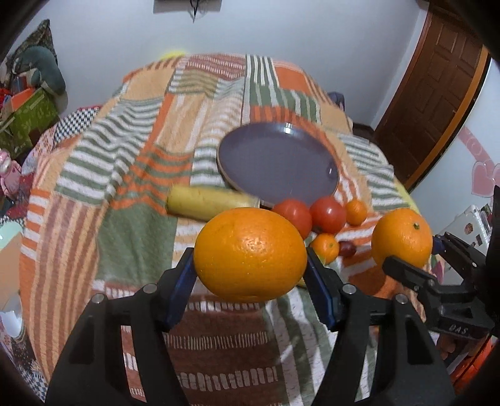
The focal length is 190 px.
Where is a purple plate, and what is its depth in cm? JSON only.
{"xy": [275, 162], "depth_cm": 30.4}
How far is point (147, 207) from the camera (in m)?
0.20
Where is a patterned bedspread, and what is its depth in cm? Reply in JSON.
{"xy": [99, 230], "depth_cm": 16.6}
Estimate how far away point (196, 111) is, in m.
0.36
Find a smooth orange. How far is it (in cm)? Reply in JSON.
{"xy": [402, 233], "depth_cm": 12.3}
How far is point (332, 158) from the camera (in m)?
0.31
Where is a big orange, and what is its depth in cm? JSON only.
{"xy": [250, 255], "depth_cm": 8.7}
